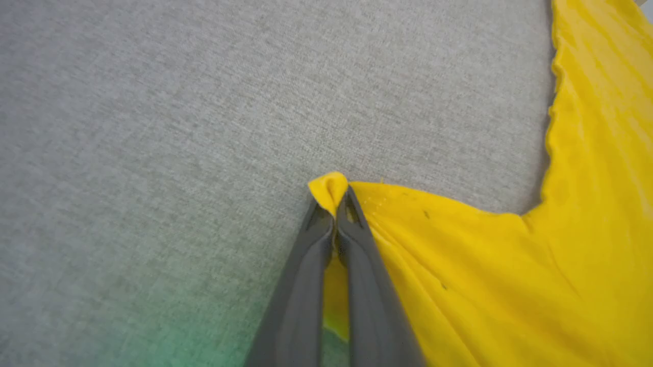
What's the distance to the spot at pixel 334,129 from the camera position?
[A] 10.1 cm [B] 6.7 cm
[A] 10.1 cm

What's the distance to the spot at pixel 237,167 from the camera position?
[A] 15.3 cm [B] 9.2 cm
[B] 9.2 cm

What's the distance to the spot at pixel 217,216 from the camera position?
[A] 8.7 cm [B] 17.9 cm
[A] 8.7 cm

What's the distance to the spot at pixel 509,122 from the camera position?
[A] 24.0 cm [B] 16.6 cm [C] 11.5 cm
[C] 11.5 cm

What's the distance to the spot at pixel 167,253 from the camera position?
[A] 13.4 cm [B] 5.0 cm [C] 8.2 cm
[C] 8.2 cm

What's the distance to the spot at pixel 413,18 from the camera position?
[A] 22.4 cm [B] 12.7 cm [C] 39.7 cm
[B] 12.7 cm

